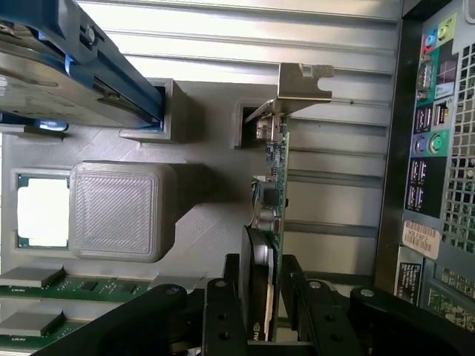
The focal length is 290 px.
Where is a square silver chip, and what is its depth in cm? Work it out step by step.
Position in the image: (41, 211)
Endpoints: (42, 248), (43, 177)
Size in pixels = √((43 - 42)² + (248 - 177)²) = 71 px
Actual size ≈ 5.3 cm
Distance from the camera = focal length · actual size / size in pixels = 290 · 5.3 / 71 = 21.6 cm
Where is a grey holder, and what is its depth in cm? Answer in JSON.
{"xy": [200, 222], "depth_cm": 22.5}
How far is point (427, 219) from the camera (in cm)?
18.1
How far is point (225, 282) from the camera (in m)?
0.109
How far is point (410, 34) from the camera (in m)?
0.199
